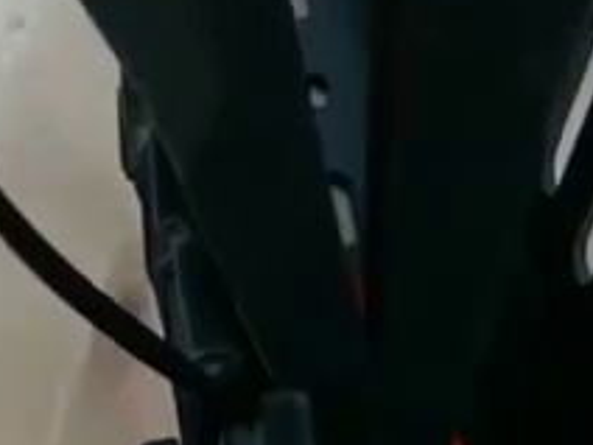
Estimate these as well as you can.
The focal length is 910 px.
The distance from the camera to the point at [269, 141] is 8.6 centimetres.
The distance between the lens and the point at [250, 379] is 9.1 centimetres.
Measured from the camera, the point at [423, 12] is 7.7 centimetres away.
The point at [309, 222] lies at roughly 8.8 centimetres from the camera.
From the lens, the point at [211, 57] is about 8.4 centimetres away.
